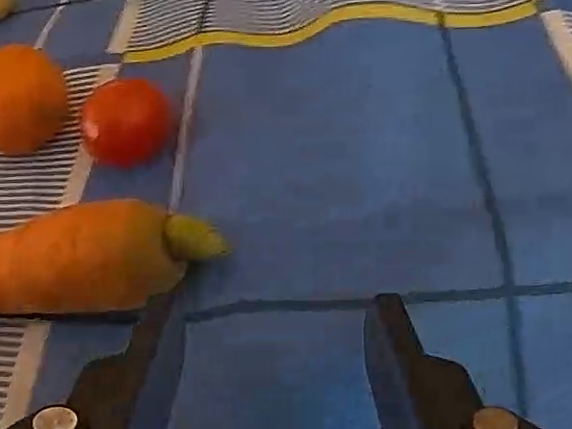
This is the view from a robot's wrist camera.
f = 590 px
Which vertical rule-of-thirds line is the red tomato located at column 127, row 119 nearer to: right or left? left
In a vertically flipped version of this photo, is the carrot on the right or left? left
